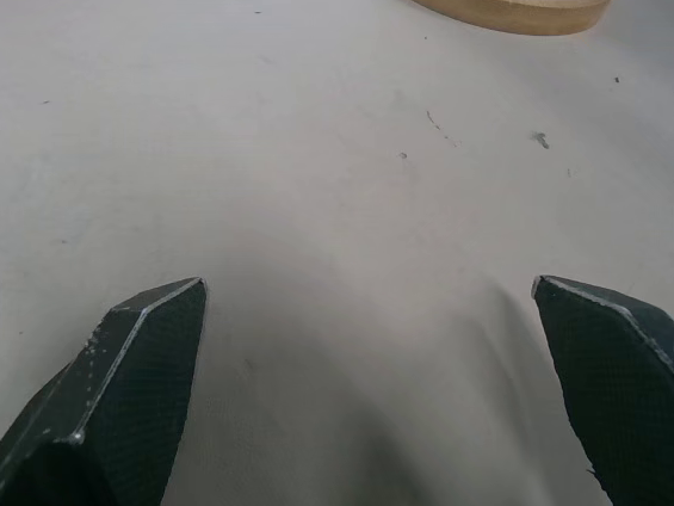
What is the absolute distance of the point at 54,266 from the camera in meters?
0.105

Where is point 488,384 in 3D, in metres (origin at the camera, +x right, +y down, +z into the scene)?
(0.033, 0.029, 0.101)

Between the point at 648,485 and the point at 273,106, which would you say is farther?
the point at 273,106

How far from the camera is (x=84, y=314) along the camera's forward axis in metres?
0.099

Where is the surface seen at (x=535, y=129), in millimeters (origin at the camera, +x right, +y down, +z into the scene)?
(65, -41, 156)

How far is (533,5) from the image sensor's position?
0.188 m

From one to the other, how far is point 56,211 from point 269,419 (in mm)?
73

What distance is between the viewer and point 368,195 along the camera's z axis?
12.9 centimetres

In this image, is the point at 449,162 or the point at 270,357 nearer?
the point at 270,357

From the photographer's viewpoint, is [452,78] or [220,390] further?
[452,78]

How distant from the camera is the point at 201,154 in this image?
129mm

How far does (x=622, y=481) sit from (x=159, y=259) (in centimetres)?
9.9

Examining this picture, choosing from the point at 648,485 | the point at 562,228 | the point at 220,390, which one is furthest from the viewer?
the point at 562,228

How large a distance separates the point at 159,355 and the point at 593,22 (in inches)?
8.72

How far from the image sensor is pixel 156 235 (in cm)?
11.3

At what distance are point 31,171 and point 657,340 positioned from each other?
13.8cm

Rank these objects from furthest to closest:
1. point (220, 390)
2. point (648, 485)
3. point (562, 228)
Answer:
point (562, 228) > point (220, 390) > point (648, 485)

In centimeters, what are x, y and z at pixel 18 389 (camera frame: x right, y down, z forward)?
(-6.2, 2.7, 8.9)

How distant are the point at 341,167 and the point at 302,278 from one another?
0.039 meters

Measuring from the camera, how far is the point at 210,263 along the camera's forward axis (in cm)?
11.0

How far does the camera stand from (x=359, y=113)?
14.8 cm

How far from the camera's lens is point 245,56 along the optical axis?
0.155m

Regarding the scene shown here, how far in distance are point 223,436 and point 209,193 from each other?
61mm
